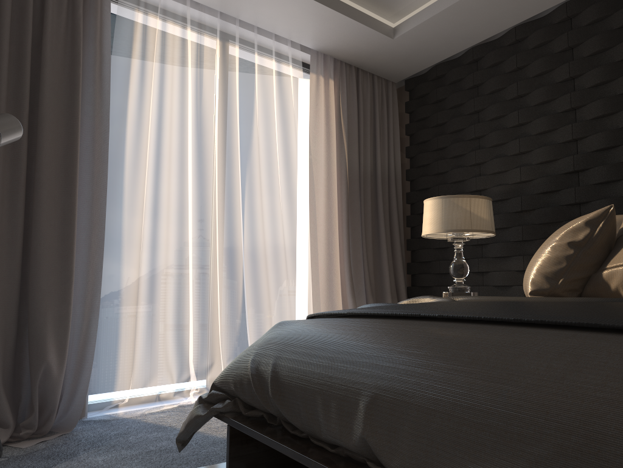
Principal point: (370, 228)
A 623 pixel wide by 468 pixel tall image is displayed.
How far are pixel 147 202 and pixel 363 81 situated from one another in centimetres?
214

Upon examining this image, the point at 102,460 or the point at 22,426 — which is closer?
the point at 102,460

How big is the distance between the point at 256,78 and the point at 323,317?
225cm

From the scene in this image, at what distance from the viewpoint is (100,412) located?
9.21 ft

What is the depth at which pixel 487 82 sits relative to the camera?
154 inches

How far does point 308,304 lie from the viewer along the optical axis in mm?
3925

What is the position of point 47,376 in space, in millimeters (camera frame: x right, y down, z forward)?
(-1488, 678, 2463)

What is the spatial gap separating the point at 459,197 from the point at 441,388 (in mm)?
2224

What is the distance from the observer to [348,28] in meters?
3.77

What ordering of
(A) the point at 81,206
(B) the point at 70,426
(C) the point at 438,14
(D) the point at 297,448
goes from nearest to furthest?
(D) the point at 297,448, (B) the point at 70,426, (A) the point at 81,206, (C) the point at 438,14

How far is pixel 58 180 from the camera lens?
2.70 metres

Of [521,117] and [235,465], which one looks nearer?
[235,465]

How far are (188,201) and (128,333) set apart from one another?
833mm

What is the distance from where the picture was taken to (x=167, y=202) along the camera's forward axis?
319 centimetres

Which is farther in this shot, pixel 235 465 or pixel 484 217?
pixel 484 217

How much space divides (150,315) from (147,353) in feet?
0.71

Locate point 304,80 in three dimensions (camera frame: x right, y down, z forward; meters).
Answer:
(-0.56, -1.27, 4.60)

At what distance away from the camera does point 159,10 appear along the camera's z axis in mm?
3258

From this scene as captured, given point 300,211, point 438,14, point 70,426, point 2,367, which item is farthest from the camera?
point 300,211

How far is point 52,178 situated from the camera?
267 cm

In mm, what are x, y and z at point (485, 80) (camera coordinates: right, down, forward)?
(852, -1093, 3944)

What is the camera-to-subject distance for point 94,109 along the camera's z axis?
113 inches

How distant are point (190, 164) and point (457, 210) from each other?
5.42ft
